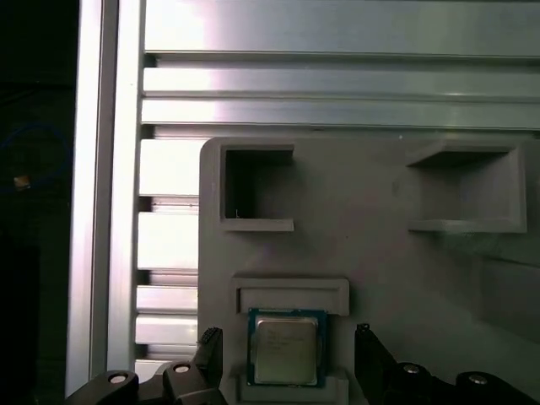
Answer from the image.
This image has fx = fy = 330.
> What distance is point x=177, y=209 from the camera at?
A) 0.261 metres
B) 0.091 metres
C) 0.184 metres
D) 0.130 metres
C
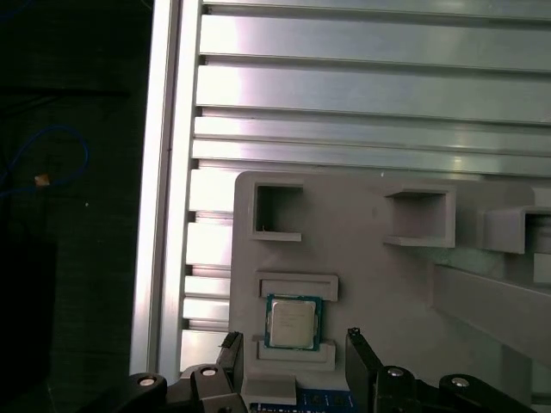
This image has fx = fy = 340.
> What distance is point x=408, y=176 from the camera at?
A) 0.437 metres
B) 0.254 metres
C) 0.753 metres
B
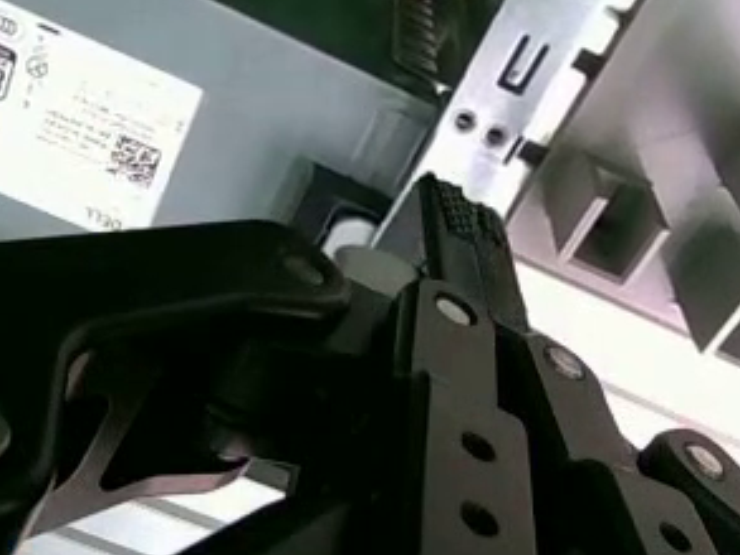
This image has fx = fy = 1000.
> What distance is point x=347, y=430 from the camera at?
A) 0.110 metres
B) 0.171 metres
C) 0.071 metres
A
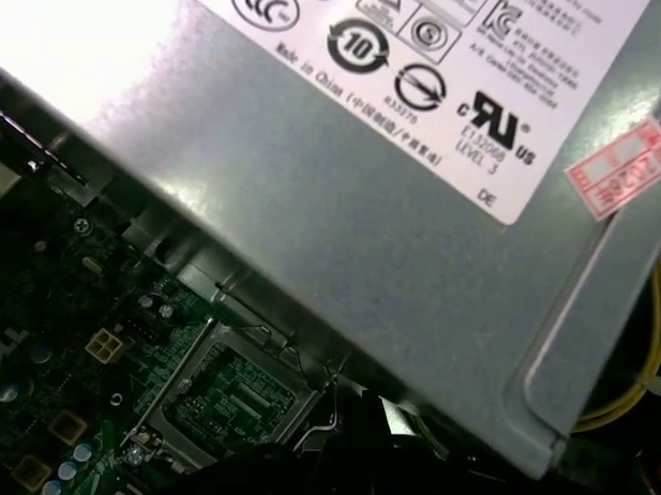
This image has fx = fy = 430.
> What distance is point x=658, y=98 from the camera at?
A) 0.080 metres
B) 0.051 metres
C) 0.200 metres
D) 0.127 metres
B
